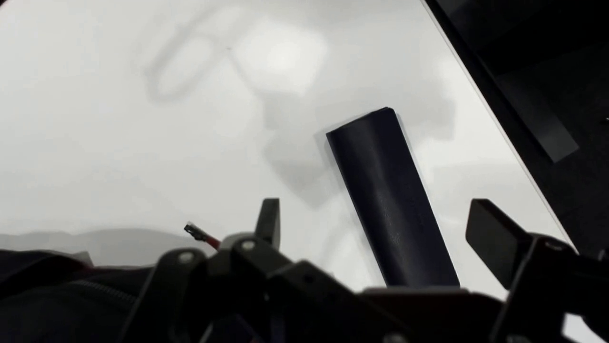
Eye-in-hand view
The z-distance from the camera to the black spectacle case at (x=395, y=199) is 27.8 centimeters.
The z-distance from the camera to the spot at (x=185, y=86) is 33.2 centimeters.
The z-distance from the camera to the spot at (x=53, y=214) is 37.8 centimeters.
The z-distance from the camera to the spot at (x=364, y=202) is 28.4 centimeters.
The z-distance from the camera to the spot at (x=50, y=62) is 35.2 centimeters.
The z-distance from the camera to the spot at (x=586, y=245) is 91.0 centimeters.
